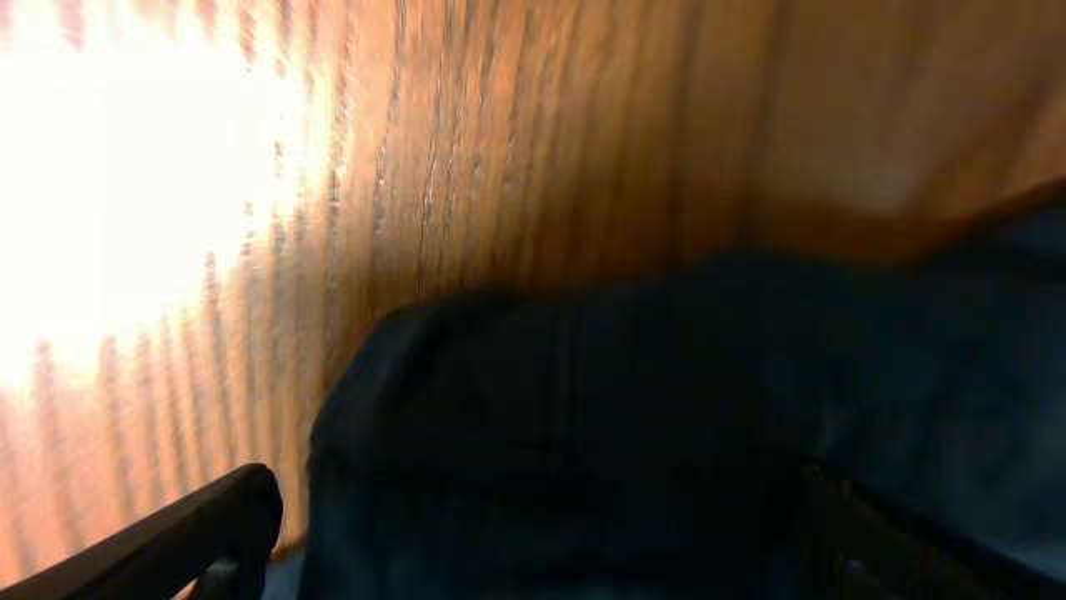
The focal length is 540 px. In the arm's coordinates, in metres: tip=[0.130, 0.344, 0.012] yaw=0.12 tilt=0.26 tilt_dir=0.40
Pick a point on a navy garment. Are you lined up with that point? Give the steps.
Navy garment: at (560, 440)
Going straight down, the gripper lands at: (532, 492)
Gap right in the picture ≈ 0.005 m
Gap up in the picture ≈ 0.010 m
Picture right, in the arm's axes = (cos(yaw), sin(yaw)) = (cos(0.12), sin(0.12)) = (0.993, 0.120)
Picture up, in the arm's axes = (-sin(yaw), cos(yaw)) = (-0.120, 0.993)
Move = gap right × picture right + gap up × picture up = 0.005 × (0.993, 0.120) + 0.010 × (-0.120, 0.993) = (0.004, 0.011) m
New position = tip + move = (0.130, 0.344) + (0.004, 0.011) = (0.134, 0.355) m
Distance to move = √(0.004² + 0.011²) = 0.012 m
Lined up (within 0.02 m)? 0.012 < 0.02, so yes
